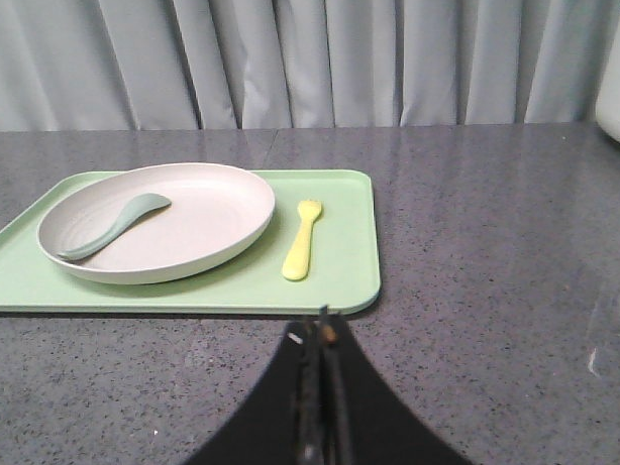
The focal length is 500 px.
Q: What depth does the camera see the pale yellow fork at (301,239) at in cm? Roughly is fine.
A: Estimated at 48 cm.
Q: Work out whether the spot at (80,409) or the spot at (492,155) is the more distant one.
A: The more distant is the spot at (492,155).
Q: Depth to the spot at (125,136), please. Give it in cm. Roughly is fine.
A: The depth is 78 cm.
